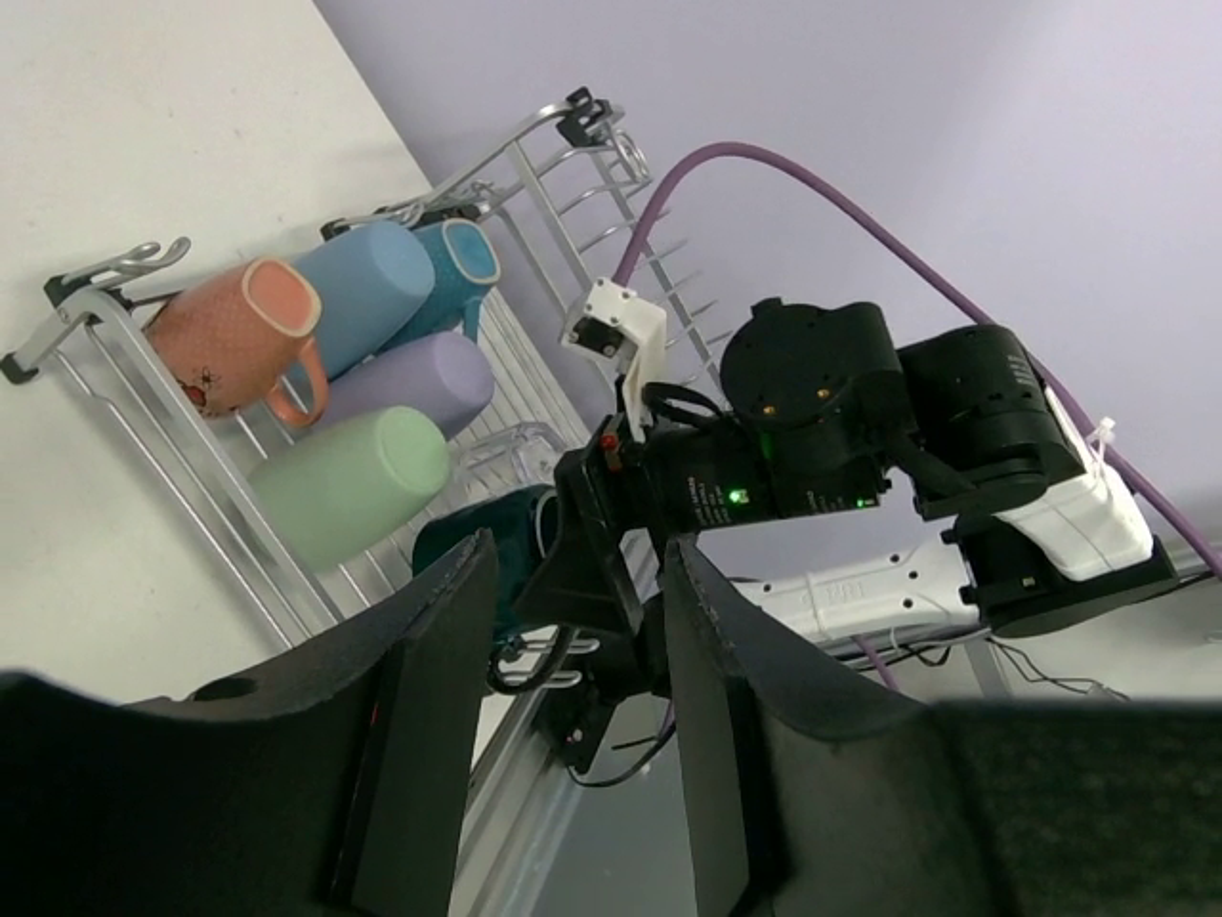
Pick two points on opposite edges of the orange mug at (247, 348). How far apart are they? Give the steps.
Real span: about 9.5 cm
Edges: (212, 277), (285, 423)
Apparent span = sqrt((285 - 212)^2 + (423 - 277)^2) = 163 px
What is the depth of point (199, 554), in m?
0.442
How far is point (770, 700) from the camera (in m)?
0.072
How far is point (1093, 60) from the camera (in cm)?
61.5
